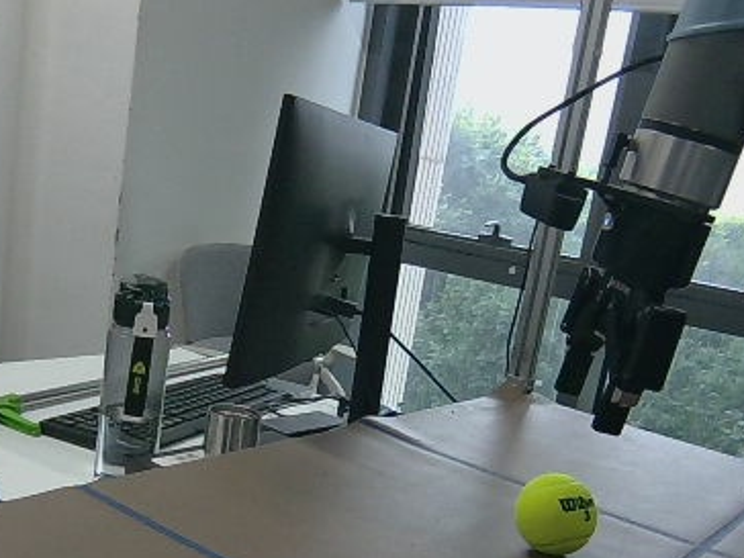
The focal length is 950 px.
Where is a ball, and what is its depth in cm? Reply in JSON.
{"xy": [554, 505], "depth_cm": 77.0}
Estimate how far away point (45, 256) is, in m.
2.504
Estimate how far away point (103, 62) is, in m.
2.284
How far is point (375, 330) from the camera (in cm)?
123.2
